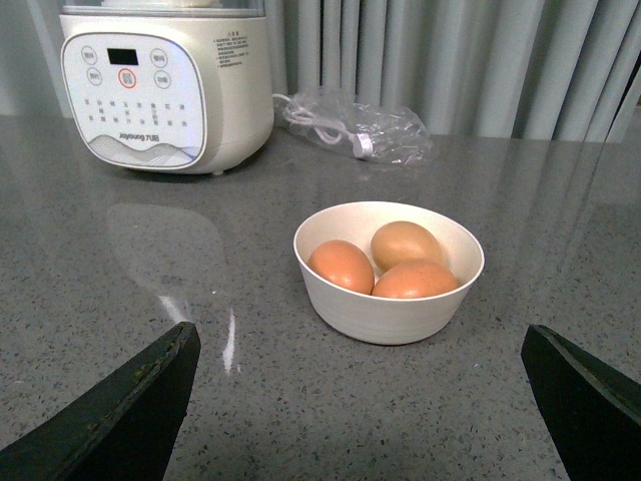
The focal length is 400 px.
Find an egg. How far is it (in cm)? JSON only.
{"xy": [337, 261], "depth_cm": 24.6}
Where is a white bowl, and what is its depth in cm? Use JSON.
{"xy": [373, 320], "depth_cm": 21.9}
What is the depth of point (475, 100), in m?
0.643
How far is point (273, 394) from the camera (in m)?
0.209
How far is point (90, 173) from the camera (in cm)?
47.5
